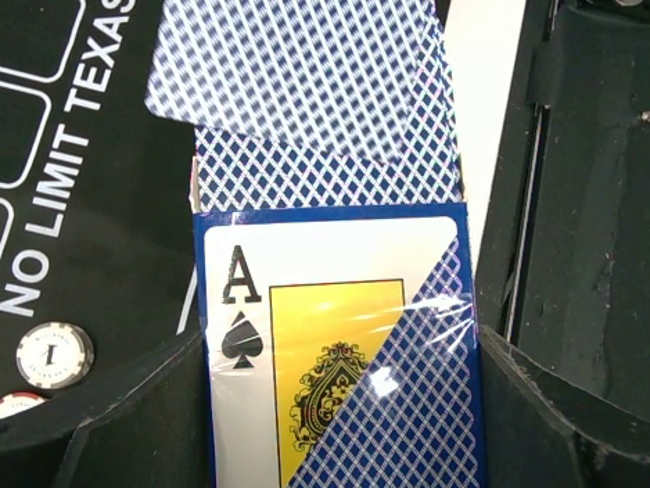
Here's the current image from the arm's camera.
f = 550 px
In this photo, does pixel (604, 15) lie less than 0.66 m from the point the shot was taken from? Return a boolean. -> true
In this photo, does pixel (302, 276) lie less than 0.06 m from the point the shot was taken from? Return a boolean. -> false
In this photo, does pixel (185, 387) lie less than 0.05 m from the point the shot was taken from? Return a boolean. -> false
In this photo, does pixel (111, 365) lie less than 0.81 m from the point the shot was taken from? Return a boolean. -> true
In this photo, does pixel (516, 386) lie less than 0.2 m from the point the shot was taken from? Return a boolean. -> true
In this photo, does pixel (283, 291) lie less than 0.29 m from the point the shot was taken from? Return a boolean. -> true
